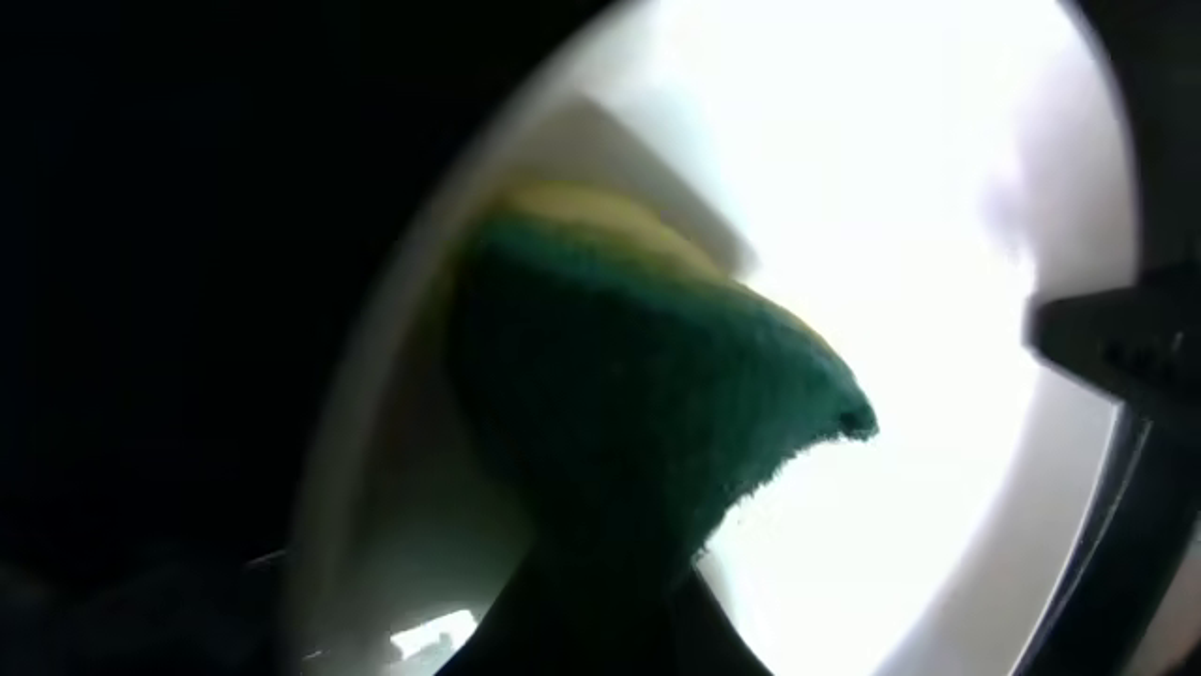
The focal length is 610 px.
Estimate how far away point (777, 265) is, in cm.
11.8
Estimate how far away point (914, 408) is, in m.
0.145
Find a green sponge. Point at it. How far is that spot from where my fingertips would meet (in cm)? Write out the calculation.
Where the fingertips would meet: at (597, 554), depth ≈ 9.5 cm
Green sponge: at (648, 385), depth ≈ 8.0 cm
Ahead = object depth − fingertip depth = 8.0 − 9.5 = -1.5 cm
Right of the fingertips ≈ 0.7 cm
Down from the fingertips ≈ -2.8 cm
Total distance = √(ahead² + right² + down²) = √((-1.5)² + 0.7² + (-2.8)²) = 3.3 cm
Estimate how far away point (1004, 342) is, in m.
0.151
